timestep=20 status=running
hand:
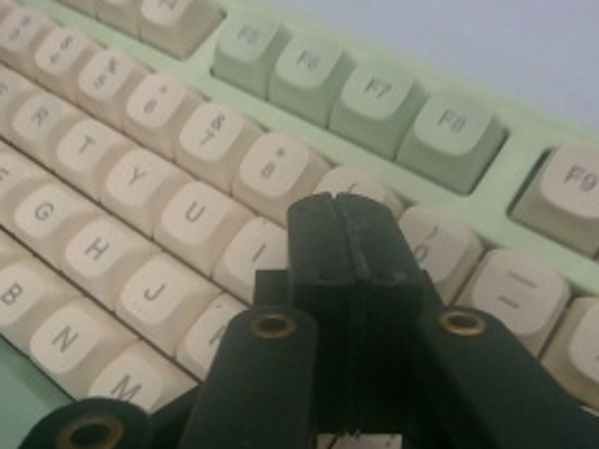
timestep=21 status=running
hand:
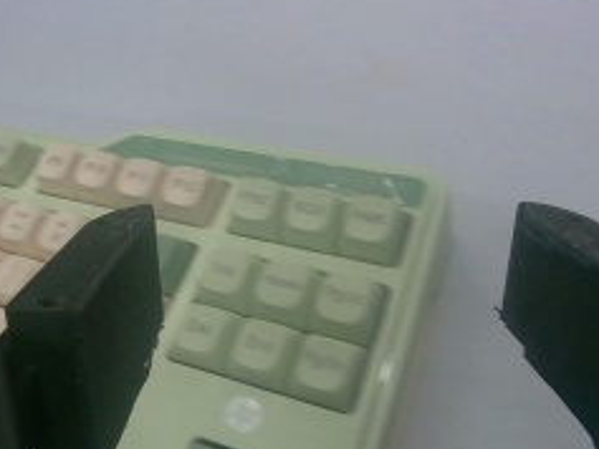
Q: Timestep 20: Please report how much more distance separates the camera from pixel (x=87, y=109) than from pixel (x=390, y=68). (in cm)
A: 2.3
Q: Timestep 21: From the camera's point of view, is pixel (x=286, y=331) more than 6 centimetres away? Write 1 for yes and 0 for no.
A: 1
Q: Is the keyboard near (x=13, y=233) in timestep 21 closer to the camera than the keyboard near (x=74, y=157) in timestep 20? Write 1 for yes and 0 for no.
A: 0
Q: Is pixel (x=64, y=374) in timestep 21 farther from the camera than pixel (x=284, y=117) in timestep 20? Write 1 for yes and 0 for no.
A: 0
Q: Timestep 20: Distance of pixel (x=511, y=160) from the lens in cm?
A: 12.1
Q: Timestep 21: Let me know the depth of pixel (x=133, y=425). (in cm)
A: 15.0
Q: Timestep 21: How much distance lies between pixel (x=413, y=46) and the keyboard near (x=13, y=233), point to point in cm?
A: 20.3
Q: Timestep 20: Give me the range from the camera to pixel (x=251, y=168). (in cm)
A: 12.4
